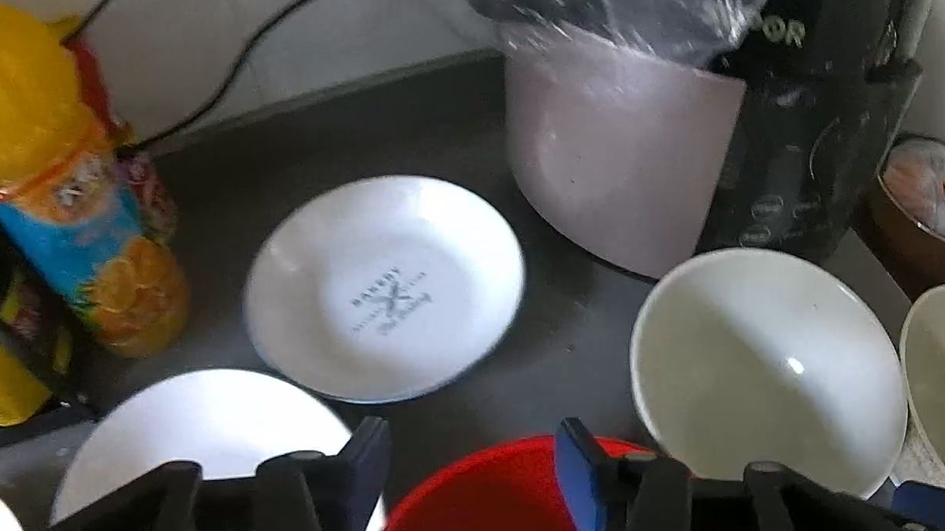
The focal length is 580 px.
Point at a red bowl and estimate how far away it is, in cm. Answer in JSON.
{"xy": [505, 521], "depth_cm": 24.4}
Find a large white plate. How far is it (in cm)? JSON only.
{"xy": [195, 443], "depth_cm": 30.6}
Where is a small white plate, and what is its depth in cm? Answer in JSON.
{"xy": [385, 284], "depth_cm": 37.6}
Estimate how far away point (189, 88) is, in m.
0.398
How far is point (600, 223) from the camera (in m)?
0.331
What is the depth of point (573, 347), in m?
0.350
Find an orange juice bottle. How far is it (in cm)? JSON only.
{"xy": [55, 180], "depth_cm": 23.6}
